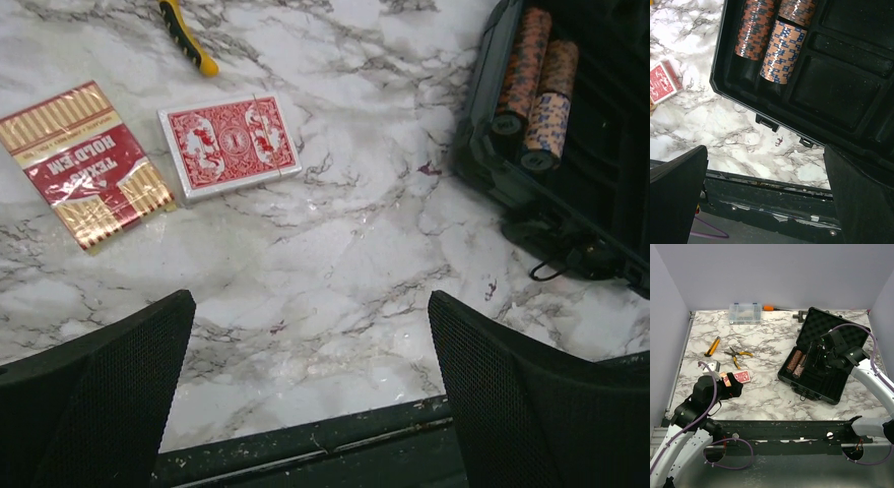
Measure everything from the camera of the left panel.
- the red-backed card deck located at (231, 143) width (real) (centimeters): 8.7
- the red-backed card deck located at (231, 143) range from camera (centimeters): 28.8
